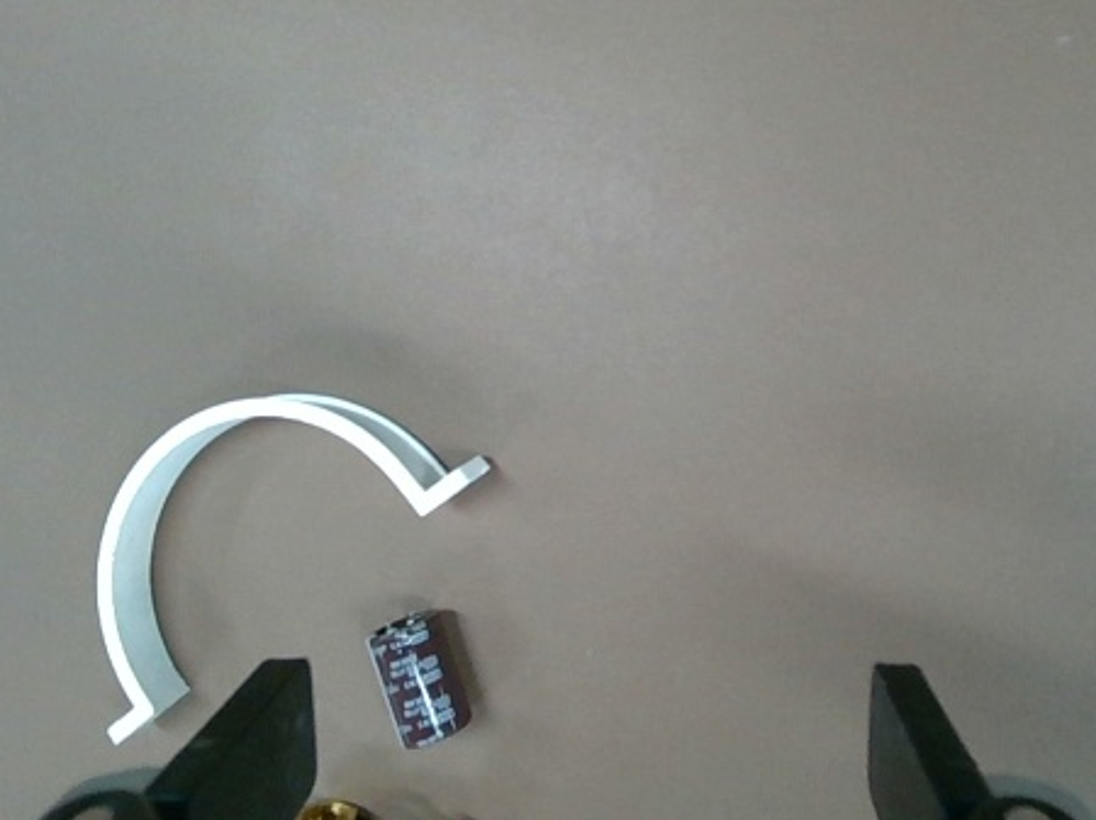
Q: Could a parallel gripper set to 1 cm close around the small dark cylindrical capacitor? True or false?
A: False
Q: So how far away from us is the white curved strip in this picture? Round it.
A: About 40 cm
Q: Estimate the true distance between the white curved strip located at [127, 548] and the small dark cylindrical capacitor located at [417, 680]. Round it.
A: About 14 cm
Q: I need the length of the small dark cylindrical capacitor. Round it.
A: About 5 cm
